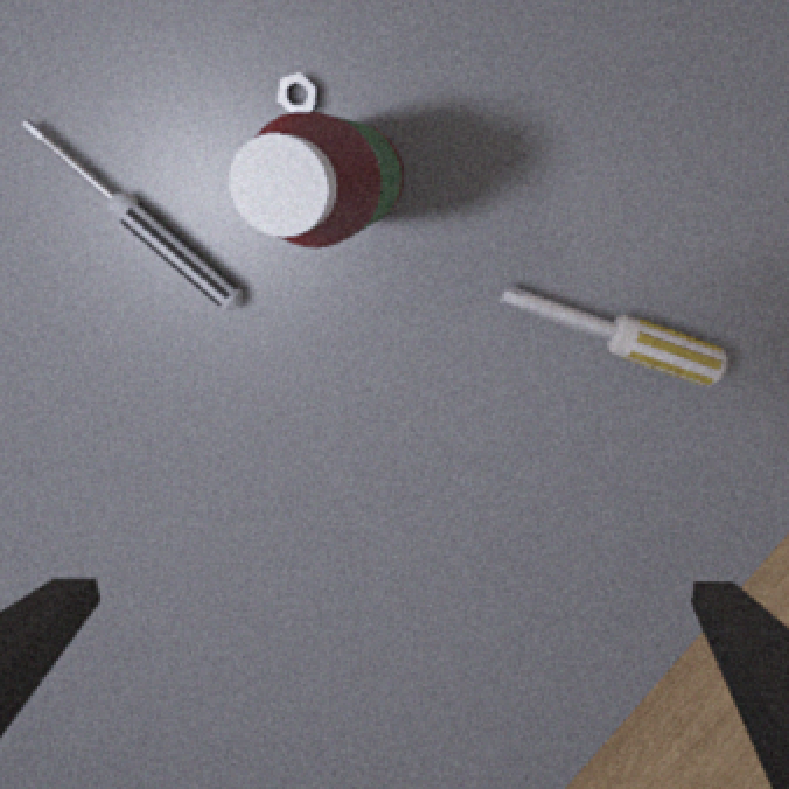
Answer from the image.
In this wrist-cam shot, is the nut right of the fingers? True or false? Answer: False
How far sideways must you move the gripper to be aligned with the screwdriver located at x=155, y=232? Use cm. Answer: left by 13.8
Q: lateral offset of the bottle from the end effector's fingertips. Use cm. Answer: left by 3.6
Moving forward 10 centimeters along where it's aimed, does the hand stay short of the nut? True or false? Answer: True
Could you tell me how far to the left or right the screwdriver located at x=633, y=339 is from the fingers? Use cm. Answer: right by 9.4
